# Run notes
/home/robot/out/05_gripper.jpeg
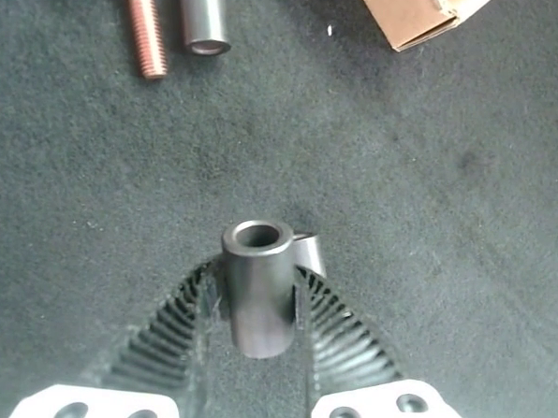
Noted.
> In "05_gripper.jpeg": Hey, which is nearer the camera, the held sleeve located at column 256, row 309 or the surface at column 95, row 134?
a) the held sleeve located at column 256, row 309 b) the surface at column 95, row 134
a
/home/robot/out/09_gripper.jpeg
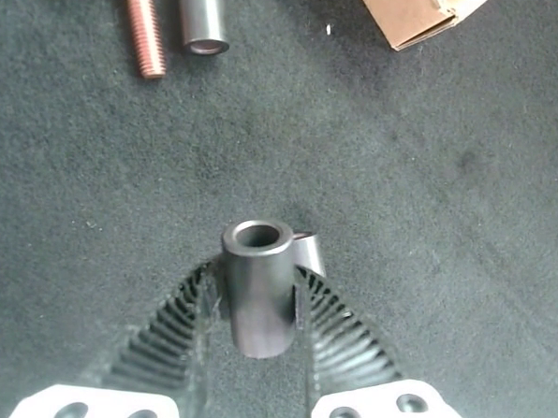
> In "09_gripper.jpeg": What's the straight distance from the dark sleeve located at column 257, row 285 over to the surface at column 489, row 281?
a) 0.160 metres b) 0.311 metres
a
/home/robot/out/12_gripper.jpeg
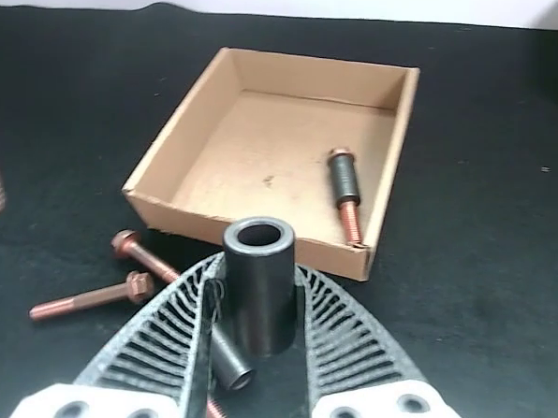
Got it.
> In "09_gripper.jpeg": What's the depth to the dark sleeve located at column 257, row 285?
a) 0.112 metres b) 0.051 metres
a
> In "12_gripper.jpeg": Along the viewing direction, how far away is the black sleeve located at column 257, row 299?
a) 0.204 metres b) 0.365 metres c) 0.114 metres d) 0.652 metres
c
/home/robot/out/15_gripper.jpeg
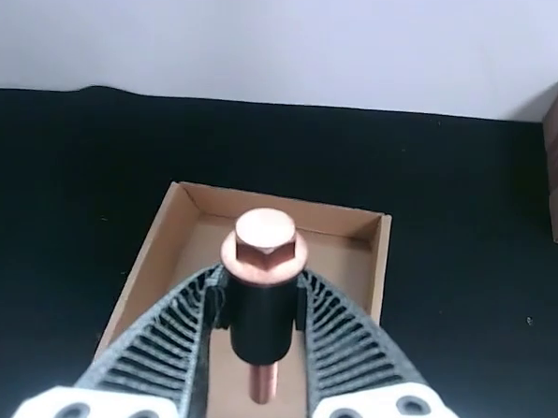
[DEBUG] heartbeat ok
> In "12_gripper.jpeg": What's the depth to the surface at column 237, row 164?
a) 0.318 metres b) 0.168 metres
a
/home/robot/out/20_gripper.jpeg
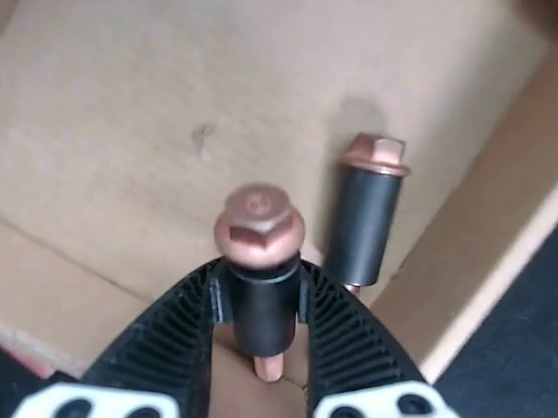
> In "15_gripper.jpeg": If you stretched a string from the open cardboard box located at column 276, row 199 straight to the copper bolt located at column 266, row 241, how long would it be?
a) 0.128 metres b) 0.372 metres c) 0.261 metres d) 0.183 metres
d
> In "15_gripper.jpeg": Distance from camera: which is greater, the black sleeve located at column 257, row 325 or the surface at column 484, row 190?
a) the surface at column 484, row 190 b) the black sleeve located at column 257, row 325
a
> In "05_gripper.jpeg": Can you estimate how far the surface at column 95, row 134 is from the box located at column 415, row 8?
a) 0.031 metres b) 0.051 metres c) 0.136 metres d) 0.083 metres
c
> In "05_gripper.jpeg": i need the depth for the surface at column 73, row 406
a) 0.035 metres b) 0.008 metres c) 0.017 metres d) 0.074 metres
d
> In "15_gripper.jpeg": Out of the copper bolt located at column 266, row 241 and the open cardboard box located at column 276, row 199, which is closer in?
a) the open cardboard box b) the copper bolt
b
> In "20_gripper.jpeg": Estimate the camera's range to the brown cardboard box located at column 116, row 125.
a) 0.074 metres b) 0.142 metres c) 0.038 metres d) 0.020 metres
b
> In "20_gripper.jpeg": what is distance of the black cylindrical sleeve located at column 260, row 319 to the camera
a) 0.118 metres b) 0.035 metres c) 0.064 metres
a
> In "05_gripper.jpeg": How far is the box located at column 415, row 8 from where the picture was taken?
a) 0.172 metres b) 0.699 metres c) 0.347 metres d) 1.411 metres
a
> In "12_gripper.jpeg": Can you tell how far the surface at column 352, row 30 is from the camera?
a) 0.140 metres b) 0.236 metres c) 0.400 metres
c
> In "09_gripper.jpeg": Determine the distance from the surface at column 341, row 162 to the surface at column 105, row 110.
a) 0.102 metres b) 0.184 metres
a
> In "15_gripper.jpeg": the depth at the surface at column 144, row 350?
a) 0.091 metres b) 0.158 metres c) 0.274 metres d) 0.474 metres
a
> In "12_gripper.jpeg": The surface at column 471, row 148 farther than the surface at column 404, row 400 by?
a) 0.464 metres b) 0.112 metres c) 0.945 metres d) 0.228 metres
d
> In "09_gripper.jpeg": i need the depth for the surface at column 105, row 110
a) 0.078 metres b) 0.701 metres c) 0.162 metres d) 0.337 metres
c
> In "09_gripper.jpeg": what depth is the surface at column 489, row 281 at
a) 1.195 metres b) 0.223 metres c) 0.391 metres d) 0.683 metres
b
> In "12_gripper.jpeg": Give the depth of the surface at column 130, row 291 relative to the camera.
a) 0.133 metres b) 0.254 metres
b
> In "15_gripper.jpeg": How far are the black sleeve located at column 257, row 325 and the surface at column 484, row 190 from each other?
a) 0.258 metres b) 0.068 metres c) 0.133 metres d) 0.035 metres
a
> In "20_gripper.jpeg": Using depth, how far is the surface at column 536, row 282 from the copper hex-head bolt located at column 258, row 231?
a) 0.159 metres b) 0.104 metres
b
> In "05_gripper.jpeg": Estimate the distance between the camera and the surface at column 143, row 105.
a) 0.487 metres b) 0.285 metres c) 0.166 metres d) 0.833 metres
c
